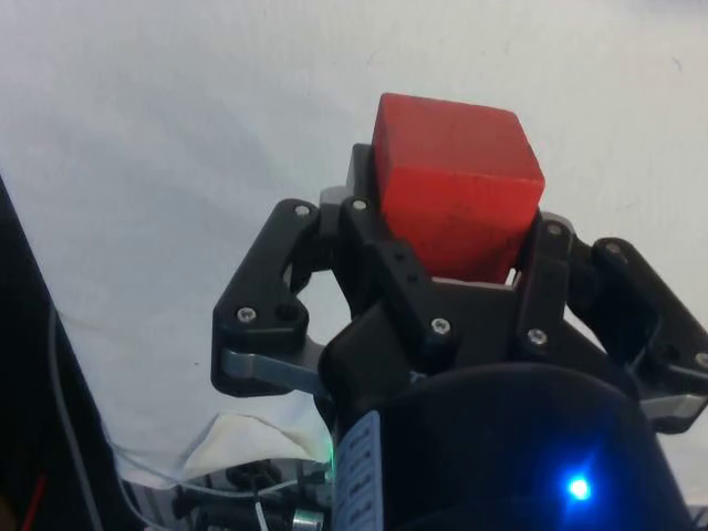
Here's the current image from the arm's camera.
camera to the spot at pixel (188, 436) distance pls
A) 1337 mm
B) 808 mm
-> B
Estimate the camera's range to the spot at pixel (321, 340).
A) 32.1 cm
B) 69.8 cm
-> B
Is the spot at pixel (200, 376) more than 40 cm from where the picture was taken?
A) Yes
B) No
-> A
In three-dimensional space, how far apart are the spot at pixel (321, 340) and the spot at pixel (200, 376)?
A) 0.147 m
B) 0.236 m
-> A
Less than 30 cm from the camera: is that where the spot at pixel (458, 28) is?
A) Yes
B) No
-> B
